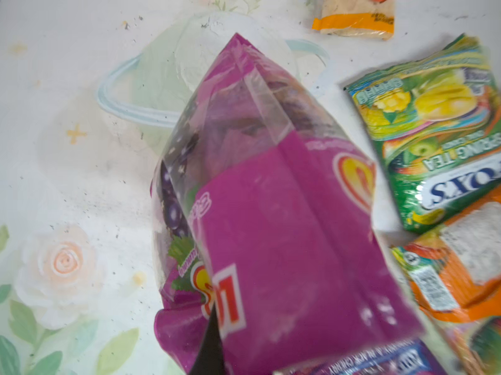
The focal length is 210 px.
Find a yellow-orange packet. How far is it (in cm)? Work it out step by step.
Location: (349, 17)
Edges: (321, 18), (393, 19)
Size in the image = √((393 − 321)² + (19 − 18)²) = 72 px
Real size ≈ 8.2 cm
Depth = focal length × real size / size in the image = 210 × 8.2 / 72 = 23.9 cm
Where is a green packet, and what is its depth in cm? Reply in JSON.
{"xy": [429, 104], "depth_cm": 20.0}
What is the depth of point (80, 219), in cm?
23.3
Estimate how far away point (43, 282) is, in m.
0.225
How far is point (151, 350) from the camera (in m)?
0.212
